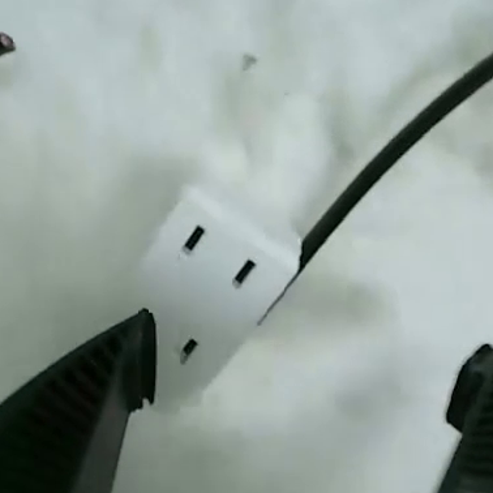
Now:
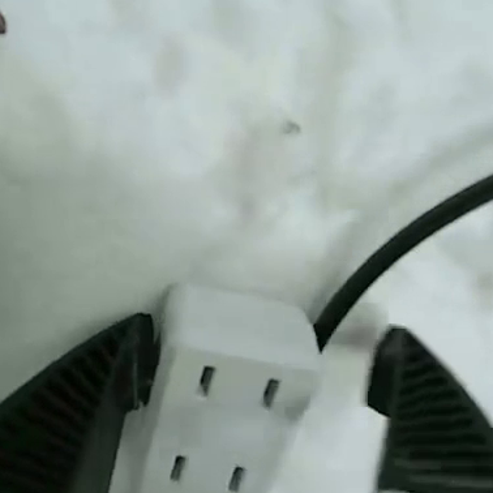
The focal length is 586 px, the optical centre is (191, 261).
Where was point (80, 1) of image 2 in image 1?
[65, 9]
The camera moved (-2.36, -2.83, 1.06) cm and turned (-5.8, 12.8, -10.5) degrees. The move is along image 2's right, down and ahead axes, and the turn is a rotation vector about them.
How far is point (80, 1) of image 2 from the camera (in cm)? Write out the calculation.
Match in image 1: (65, 9)
Lens distortion: small
Without the rotation = (65, 9) rotated by (5.8, -12.8, 10.5) degrees = (-30, -120)
Shift in y = -120 - 1 = -121 px
Pixels from centre = -120 - 261 = -381 px
Depth = (focal length * move down - pixels from centre * move ahead) / shift = (586 * (-2.83) - (-381) * 1.06) / (-121) = (-1658.38 - (-403.86)) / (-121) = -1254.52 / (-121) = 10.4 cm
